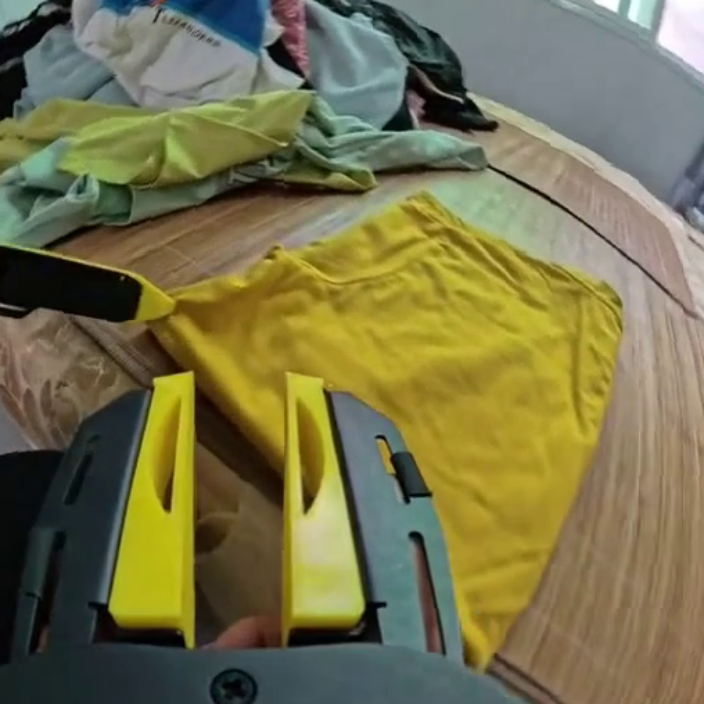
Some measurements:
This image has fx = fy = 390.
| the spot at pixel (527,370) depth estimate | 35.6 cm. |
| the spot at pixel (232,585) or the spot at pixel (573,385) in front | The spot at pixel (232,585). |
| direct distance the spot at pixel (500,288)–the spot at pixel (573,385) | 13.8 cm. |
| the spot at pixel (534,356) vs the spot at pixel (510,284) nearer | The spot at pixel (534,356). |
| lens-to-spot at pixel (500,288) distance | 44.1 cm. |
